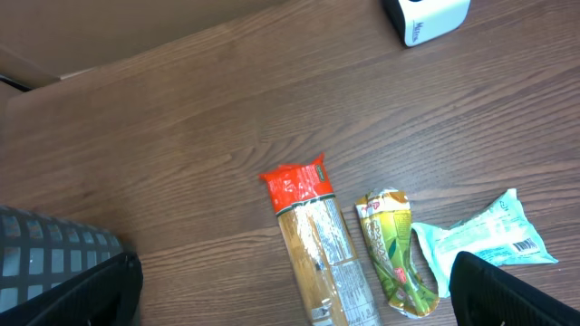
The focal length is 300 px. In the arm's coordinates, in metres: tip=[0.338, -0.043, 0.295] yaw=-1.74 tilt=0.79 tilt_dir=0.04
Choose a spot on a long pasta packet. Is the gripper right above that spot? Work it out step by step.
Long pasta packet: pixel (333, 285)
Where the gripper would land: (338, 261)
Offset right in the picture ≈ -0.008 m
Offset up in the picture ≈ -0.027 m
Picture right, in the arm's axes = (cos(yaw), sin(yaw)) = (cos(-1.74), sin(-1.74)) = (-0.168, -0.986)
Picture up, in the arm's axes = (-sin(yaw), cos(yaw)) = (0.986, -0.168)
Move = offset right × picture right + offset up × picture up = -0.008 × (-0.168, -0.986) + (-0.027) × (0.986, -0.168) = (-0.025, 0.012) m
New position = tip + move = (0.338, -0.043) + (-0.025, 0.012) = (0.313, -0.031) m
Distance to move = √((-0.025)² + 0.012²) = 0.028 m
Lined up (within 0.02 m)? 0.028 ≥ 0.02, so no
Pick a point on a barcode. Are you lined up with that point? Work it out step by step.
Barcode: pixel (526, 244)
Where the gripper would land: (338, 261)
Offset right in the picture ≈ 0.204 m
Offset up in the picture ≈ 0.018 m
Picture right, in the arm's axes = (cos(yaw), sin(yaw)) = (cos(-1.74), sin(-1.74)) = (-0.168, -0.986)
Picture up, in the arm's axes = (-sin(yaw), cos(yaw)) = (0.986, -0.168)
Move = offset right × picture right + offset up × picture up = 0.204 × (-0.168, -0.986) + 0.018 × (0.986, -0.168) = (-0.017, -0.204) m
New position = tip + move = (0.338, -0.043) + (-0.017, -0.204) = (0.321, -0.247) m
Distance to move = √((-0.017)² + (-0.204)²) = 0.205 m
Lined up (within 0.02 m)? 0.205 ≥ 0.02, so no
